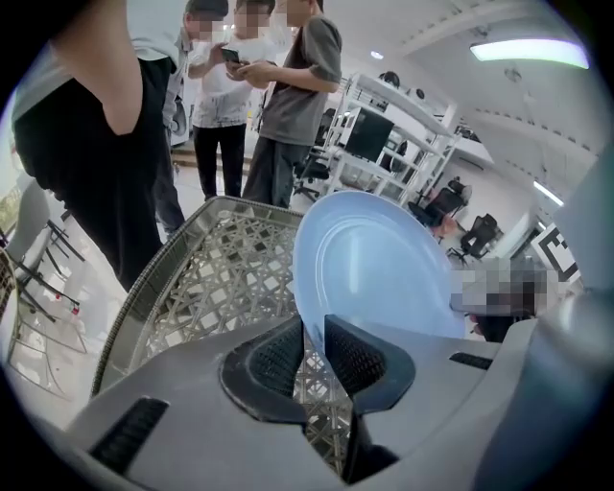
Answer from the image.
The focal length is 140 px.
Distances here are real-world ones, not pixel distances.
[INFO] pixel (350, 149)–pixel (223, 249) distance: 145 centimetres
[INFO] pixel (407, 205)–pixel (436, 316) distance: 323 centimetres
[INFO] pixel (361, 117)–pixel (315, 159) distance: 61 centimetres
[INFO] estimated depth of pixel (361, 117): 103 centimetres
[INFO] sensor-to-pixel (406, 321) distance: 15 centimetres
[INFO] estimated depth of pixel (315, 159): 139 centimetres
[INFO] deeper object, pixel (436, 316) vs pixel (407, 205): pixel (407, 205)
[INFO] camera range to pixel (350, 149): 123 centimetres
